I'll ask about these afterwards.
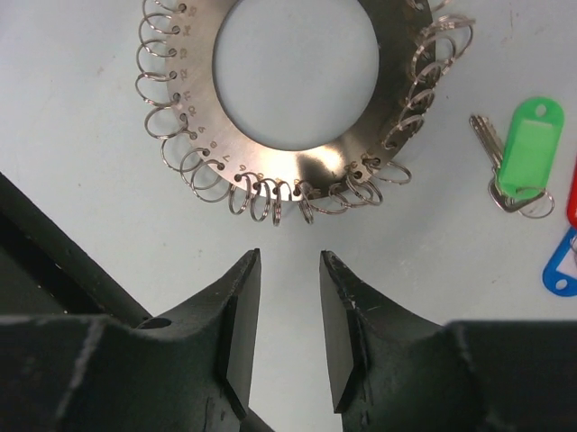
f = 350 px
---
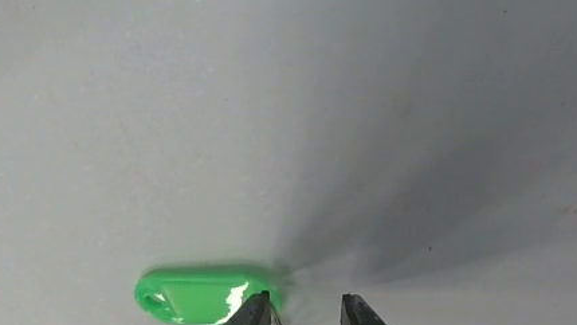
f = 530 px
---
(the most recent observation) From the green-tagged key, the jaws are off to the right as seen in the photo.
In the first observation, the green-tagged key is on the right.
